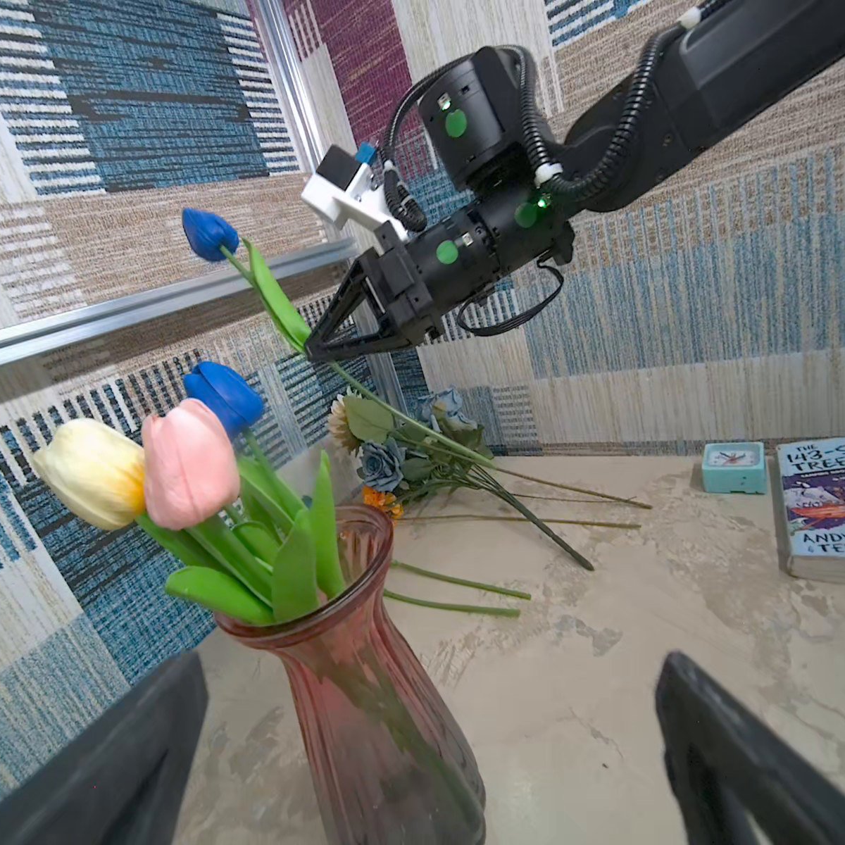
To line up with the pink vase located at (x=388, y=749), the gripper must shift left.
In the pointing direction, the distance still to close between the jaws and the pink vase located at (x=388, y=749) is 9 cm.
